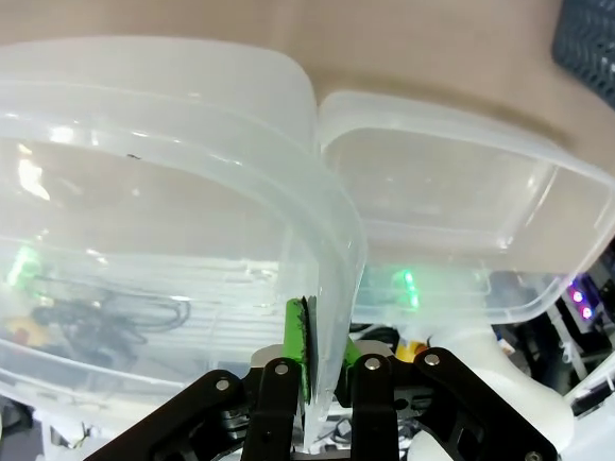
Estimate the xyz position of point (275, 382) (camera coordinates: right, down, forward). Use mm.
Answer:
(-9, 43, 103)

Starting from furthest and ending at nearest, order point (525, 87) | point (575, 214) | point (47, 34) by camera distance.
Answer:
point (575, 214) → point (525, 87) → point (47, 34)

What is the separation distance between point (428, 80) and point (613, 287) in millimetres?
1474

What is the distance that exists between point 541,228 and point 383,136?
27.1 centimetres

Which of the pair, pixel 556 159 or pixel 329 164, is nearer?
pixel 556 159

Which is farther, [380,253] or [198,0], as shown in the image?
[380,253]

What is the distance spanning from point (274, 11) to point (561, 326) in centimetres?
177.1

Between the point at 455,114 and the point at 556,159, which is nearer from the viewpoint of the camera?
the point at 556,159

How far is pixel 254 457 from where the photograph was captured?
0.08m

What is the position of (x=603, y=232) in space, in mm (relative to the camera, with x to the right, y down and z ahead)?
(309, 1, 319)

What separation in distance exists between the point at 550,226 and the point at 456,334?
0.707 feet

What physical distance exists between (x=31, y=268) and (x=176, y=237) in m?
0.17

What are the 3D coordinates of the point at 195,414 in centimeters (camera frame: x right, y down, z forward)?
(-3.0, 4.9, 9.2)

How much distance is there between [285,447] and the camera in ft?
0.26

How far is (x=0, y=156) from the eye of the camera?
277 mm

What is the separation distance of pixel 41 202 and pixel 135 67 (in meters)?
0.16

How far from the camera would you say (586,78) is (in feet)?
0.84

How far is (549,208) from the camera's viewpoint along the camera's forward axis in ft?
1.38

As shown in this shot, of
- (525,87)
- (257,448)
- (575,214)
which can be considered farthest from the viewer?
(575,214)

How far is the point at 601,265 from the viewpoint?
1274 mm

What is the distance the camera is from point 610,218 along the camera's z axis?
0.31m

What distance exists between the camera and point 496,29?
0.28 m

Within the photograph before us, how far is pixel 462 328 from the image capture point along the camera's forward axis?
0.55 metres
